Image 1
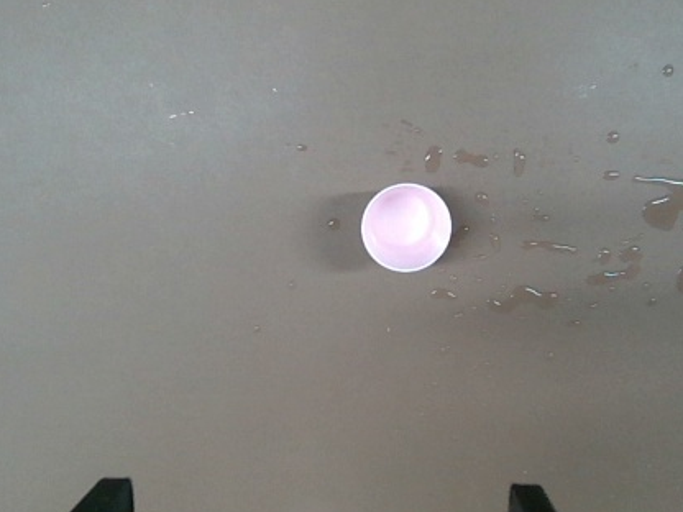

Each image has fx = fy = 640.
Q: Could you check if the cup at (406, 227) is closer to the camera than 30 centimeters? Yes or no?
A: no
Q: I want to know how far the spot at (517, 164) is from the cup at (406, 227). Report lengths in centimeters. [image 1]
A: 13.0
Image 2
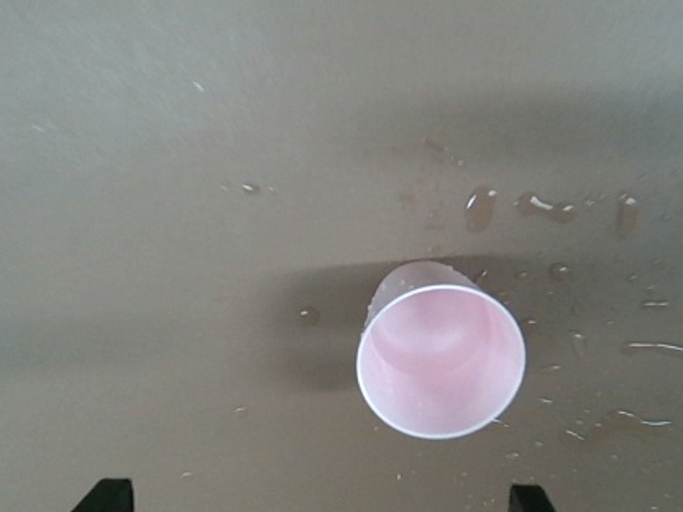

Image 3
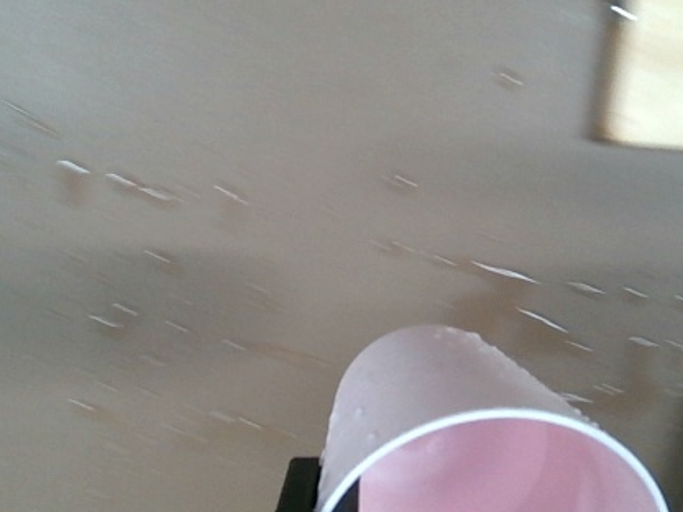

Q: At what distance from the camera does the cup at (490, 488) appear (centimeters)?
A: 20.3
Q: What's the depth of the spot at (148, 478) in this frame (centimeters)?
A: 38.9
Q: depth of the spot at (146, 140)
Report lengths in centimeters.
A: 34.0
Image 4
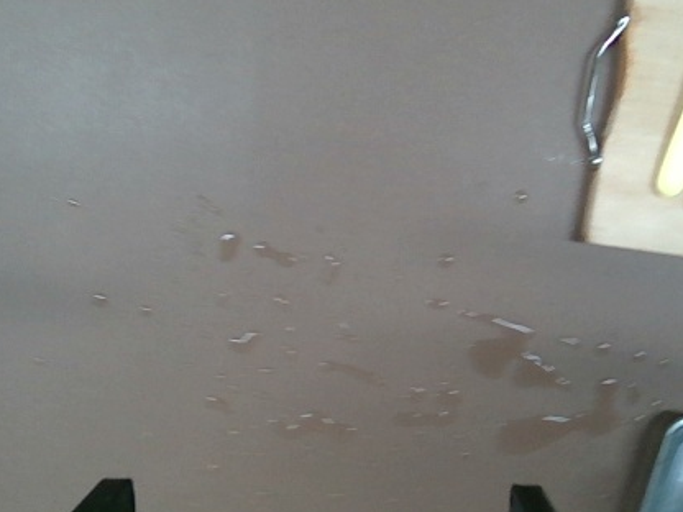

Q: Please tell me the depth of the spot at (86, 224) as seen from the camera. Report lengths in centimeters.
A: 51.3
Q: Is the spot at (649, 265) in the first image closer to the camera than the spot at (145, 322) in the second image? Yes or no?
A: no
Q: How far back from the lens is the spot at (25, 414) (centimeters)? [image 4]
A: 53.8
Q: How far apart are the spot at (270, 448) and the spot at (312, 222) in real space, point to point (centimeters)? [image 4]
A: 19.8
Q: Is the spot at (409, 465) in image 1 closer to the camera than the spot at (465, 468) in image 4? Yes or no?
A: no
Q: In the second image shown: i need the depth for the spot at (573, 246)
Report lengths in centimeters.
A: 36.1
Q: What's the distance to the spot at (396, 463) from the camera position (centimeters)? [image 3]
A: 21.7
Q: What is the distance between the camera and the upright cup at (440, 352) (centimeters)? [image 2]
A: 36.8
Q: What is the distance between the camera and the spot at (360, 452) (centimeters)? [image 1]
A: 67.4
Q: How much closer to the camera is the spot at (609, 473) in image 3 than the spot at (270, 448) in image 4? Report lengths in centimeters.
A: 38.9
